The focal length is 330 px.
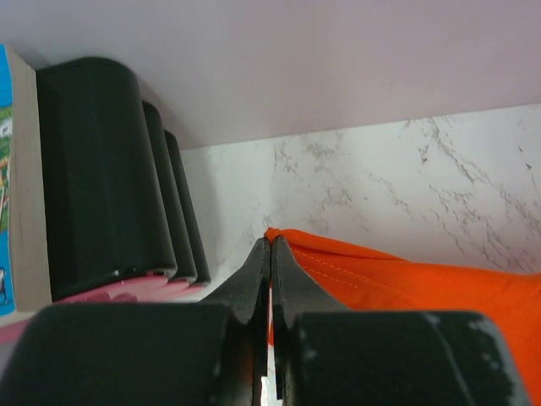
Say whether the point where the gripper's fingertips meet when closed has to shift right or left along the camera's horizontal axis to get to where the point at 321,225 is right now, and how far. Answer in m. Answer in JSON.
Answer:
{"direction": "right", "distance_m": 0.059}

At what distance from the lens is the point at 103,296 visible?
0.752 feet

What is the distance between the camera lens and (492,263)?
0.387 m

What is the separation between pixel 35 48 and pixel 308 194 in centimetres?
30.7

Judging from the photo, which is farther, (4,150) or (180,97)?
(180,97)

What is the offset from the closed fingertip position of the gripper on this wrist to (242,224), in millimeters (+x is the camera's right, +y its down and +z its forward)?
(-40, 7, 265)

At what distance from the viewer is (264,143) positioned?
44.9 cm

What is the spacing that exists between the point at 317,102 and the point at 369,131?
101 mm

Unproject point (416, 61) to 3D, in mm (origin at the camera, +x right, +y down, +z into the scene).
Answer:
(146, -148, 341)

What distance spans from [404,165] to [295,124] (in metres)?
0.151

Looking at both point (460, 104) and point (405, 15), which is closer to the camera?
point (405, 15)

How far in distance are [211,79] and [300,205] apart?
181mm

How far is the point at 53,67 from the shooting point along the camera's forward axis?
273 millimetres

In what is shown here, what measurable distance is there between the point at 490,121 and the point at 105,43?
467 mm

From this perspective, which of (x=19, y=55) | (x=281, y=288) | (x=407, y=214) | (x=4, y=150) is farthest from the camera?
(x=407, y=214)

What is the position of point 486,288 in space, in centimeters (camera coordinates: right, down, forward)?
(16.8, 6.7, 26.1)

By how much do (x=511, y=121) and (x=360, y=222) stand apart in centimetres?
25.6

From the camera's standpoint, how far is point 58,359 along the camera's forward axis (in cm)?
3.1

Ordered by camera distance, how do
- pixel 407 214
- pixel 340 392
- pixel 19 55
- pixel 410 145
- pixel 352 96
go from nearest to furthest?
1. pixel 340 392
2. pixel 19 55
3. pixel 352 96
4. pixel 407 214
5. pixel 410 145

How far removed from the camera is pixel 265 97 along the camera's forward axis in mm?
368

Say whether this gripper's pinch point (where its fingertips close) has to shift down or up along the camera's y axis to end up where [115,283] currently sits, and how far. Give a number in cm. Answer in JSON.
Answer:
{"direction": "down", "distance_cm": 3.5}

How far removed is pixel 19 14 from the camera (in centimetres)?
23.9

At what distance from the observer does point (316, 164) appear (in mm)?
436

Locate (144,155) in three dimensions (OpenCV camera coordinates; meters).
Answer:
(-0.109, -0.041, 0.274)

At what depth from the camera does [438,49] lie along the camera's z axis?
32.8 cm

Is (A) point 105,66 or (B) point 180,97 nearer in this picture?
(A) point 105,66

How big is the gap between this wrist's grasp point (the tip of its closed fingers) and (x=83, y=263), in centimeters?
14.8
